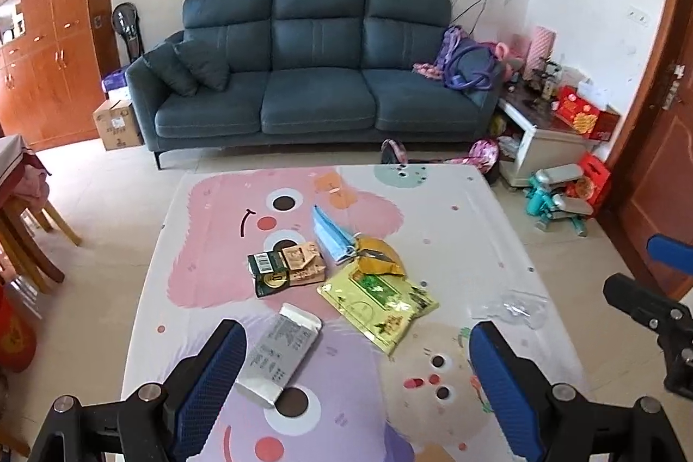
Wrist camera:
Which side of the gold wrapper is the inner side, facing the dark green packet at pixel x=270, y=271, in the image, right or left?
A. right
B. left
B

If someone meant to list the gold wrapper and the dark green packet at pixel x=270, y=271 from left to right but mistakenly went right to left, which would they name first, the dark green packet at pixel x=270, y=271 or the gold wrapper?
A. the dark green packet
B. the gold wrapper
B

